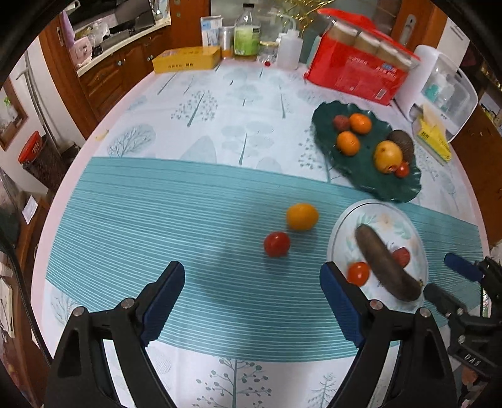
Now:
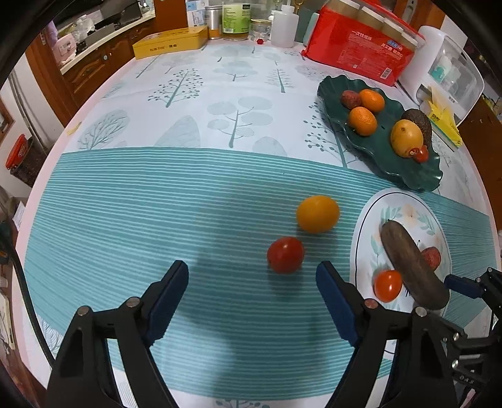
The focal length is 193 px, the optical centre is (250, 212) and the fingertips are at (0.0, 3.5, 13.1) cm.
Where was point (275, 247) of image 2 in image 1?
[269, 238]
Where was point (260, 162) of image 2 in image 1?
[261, 177]
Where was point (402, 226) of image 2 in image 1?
[371, 229]
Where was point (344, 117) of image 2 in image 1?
[333, 140]
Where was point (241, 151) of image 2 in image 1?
[247, 168]
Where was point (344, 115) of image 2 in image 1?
[333, 138]
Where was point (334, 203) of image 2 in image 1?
[314, 210]
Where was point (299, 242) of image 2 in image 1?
[286, 236]
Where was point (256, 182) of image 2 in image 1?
[258, 192]
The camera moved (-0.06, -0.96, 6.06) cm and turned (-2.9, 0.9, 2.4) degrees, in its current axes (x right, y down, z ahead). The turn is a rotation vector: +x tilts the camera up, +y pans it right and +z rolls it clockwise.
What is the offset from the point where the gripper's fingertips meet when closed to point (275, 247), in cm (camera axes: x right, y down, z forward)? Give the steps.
Match in image 1: (269, 238)
Lens distortion: small
Corrected for the turn = (269, 238) rotated by (2.9, -0.9, -2.4) degrees = (267, 227)
Parallax in y = 227 − 247 = -20 px
Pixels from centre = 227 − 212 = 15 px
Depth = (focal length × move down − pixels from centre × move ahead) ÷ parallax = (193 × (-0.96) − 15 × 6.06) ÷ (-20) = (-185.28 − 90.9) ÷ (-20) = -276.18 ÷ (-20) = 13.8 cm
Right of the camera = (x − centre x) × depth ÷ focal length = (275 − 250) × 13.8 ÷ 193 = 1.8 cm
Down from the camera = (y − centre y) × depth ÷ focal length = (247 − 212) × 13.8 ÷ 193 = 2.5 cm
From the fingertips = (right, down, depth) − fingertips = (1.8, 2.5, 13.8) − (0.0, 3.5, 13.1) = (1.8, -1.0, 0.7) cm
Between the fingers? maybe
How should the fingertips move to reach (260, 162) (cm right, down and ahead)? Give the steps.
Match in image 1: (261, 177)
Lens distortion: small
Corrected for the turn = (261, 177) rotated by (2.9, -0.9, -2.4) degrees = (256, 166)
Parallax in x = 256 − 260 = -4 px, too small to triangulate
Depth by eye ≈ 18.6 cm
Right of the camera = (x − centre x) × depth ÷ focal length = (260 − 250) × 18.6 ÷ 193 = 1.0 cm
Down from the camera = (y − centre y) × depth ÷ focal length = (162 − 212) × 18.6 ÷ 193 = -4.8 cm
From the fingertips = (right, down, depth) − fingertips = (1.0, -4.8, 18.6) − (0.0, 3.5, 13.1) = (1.0, -8.3, 5.5) cm
Between the fingers? no
